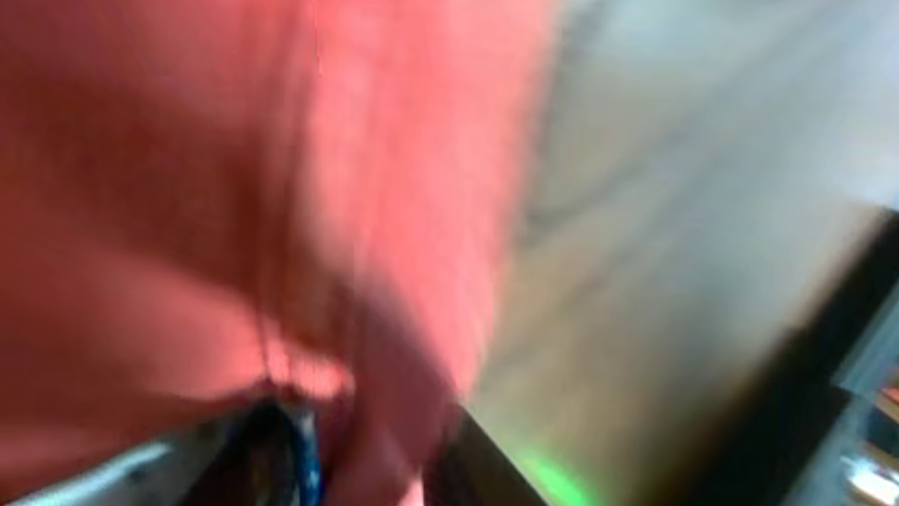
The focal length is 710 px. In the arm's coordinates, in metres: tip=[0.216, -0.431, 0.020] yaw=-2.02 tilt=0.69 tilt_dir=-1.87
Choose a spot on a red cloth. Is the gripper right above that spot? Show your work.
Red cloth: pixel (51, 83)
Going straight down, the gripper lands at: (259, 361)
Gap right in the image ≈ -0.025 m
Gap up in the image ≈ 0.047 m
Image right, in the arm's axes = (cos(yaw), sin(yaw)) = (cos(-2.02), sin(-2.02)) = (-0.434, -0.901)
Image up, in the arm's axes = (-sin(yaw), cos(yaw)) = (0.901, -0.434)
Move = gap right × image right + gap up × image up = -0.025 × (-0.434, -0.901) + 0.047 × (0.901, -0.434) = (0.053, 0.002) m
Goal = tip + move = (0.216, -0.431) + (0.053, 0.002) = (0.269, -0.429) m
Distance to move = √(0.053² + 0.002²) = 0.053 m
Lined up (within 0.02 m)? 0.053 ≥ 0.02, so no
